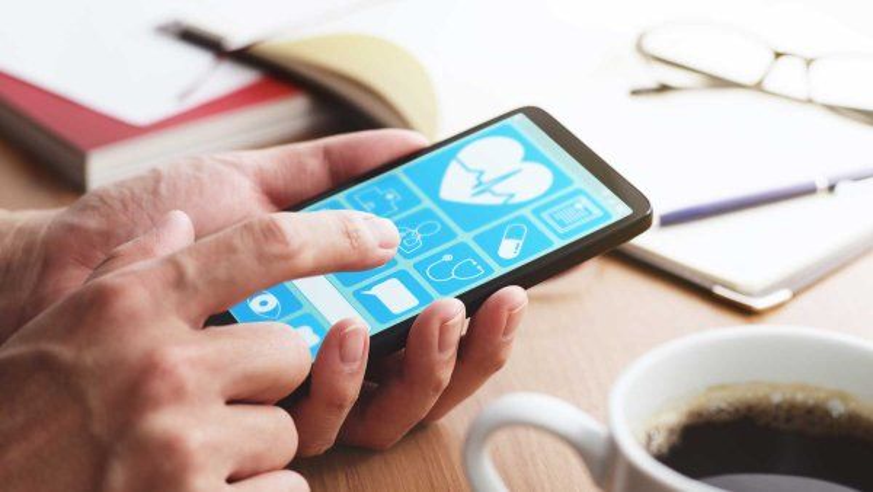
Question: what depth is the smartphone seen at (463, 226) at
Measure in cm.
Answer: 54.8

